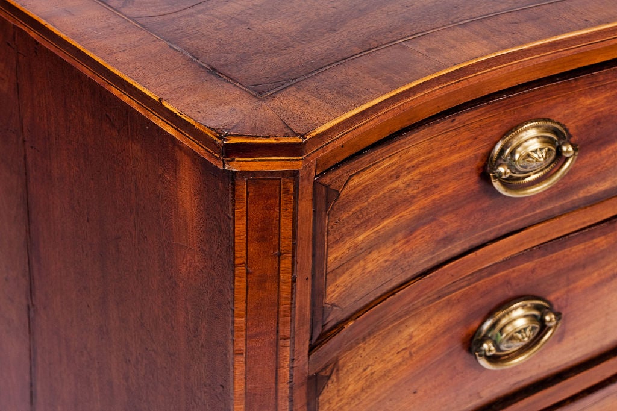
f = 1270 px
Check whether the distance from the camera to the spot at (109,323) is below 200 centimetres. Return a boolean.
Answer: True
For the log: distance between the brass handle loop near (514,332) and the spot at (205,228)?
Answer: I'd say 30.7 centimetres.
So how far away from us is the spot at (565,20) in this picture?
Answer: The camera is 88.4 centimetres from the spot at (565,20).
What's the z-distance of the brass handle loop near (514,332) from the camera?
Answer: Maybe 98.5 centimetres.
